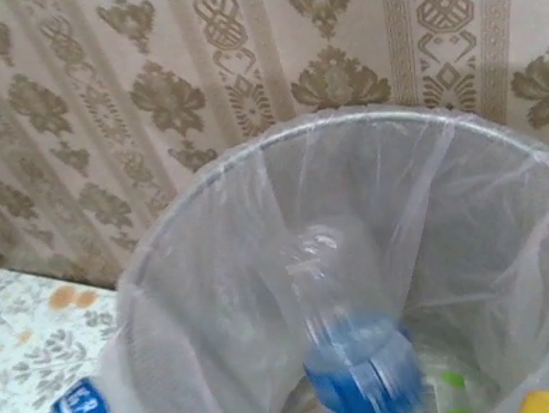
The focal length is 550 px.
distance from camera to the spot at (507, 207) in centimeters? Roughly is fine. Leave out the unit.
Answer:
34
From the spot at (507, 207), how far is the spot at (487, 362) in centimeters? Roughly is fine. Leave out the unit.
Answer:
20
what depth is the spot at (125, 313) at
Use centimeters. Roughly is fine. Leave out the unit.
Answer:
31
Can you tell how far the spot at (487, 362) is from the camera in centimeters? Roughly is fine. Leave out the unit.
Answer:
49
At what distance from the camera does the spot at (544, 291) appear in centimeters? Roughly is fine. Leave out the unit.
Answer:
32
what is distance of the spot at (507, 110) to the camera
Use centimeters. Roughly is fine. Leave out the unit.
Answer:
35
Roughly how far is the spot at (507, 110) from the spot at (544, 291) in the actual scene in centimeters? Roughly is fine. Leave out the unit.
Answer:
11
Now find how far the spot at (190, 76) is from the spot at (125, 313). Use centimeters. Roughly is fine. Leave out the unit.
Answer:
19
